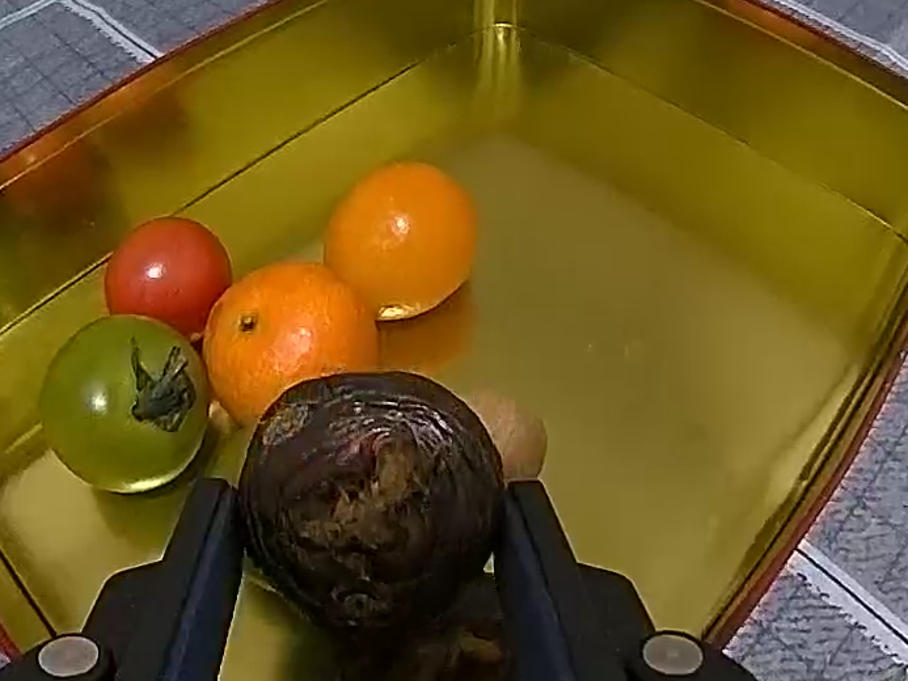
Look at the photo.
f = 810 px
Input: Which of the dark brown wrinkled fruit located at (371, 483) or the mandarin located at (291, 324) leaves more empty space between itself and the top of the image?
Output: the dark brown wrinkled fruit
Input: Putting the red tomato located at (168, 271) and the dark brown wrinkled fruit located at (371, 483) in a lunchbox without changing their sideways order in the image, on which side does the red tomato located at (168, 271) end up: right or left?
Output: left
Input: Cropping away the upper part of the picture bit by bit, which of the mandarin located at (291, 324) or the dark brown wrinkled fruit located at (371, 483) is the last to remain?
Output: the dark brown wrinkled fruit
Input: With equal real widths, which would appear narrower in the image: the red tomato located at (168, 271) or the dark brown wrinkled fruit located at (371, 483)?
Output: the red tomato
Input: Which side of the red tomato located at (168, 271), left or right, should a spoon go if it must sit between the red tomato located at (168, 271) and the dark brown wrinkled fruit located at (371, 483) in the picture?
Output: right
